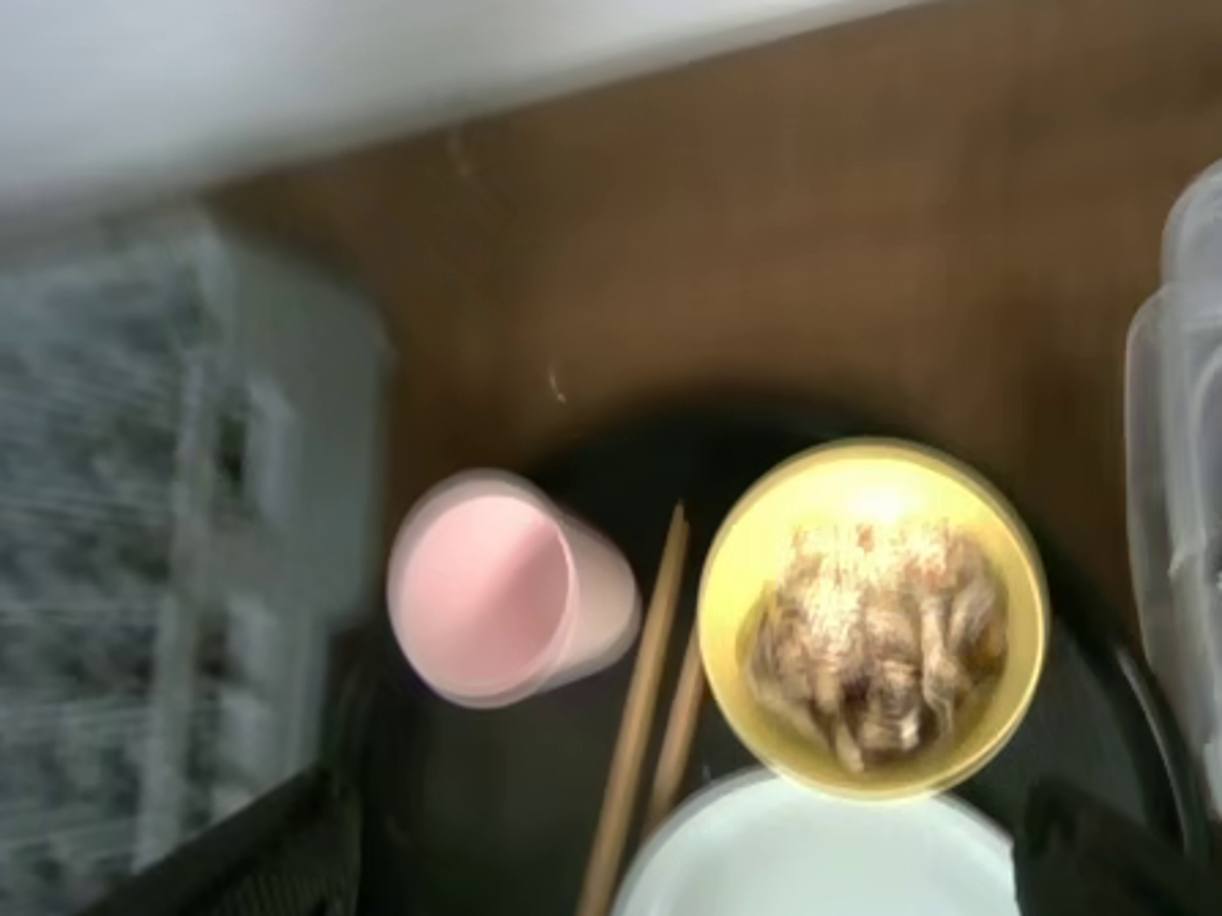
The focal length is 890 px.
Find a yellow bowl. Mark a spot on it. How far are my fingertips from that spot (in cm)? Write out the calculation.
Where the fingertips would meet: at (679, 815), depth ≈ 9.5 cm
Yellow bowl: at (873, 479), depth ≈ 34.2 cm
Forward = object depth − fingertip depth = 34.2 − 9.5 = 24.7 cm
Right of the fingertips ≈ 7.4 cm
Down from the fingertips ≈ -3.9 cm
Straight-line distance = √(forward² + right² + down²) = √(24.7² + 7.4² + (-3.9)²) = 26.1 cm
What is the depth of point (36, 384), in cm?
49.6
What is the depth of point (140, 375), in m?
0.464
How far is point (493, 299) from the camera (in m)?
0.456
